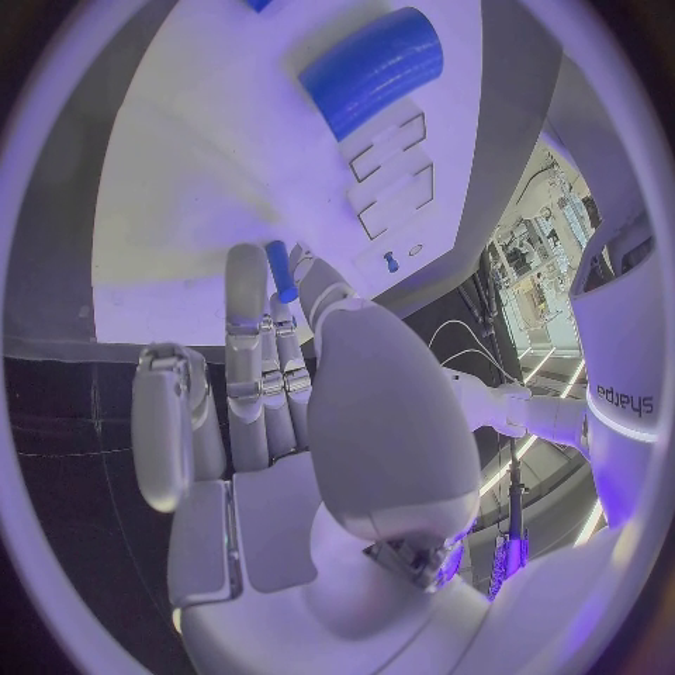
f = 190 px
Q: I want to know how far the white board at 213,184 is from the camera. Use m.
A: About 0.086 m
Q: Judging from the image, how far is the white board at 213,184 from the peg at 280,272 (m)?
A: About 0.065 m
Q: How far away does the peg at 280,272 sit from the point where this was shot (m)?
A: About 0.130 m
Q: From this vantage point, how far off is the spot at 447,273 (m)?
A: About 0.419 m
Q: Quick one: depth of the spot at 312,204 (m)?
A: About 0.131 m
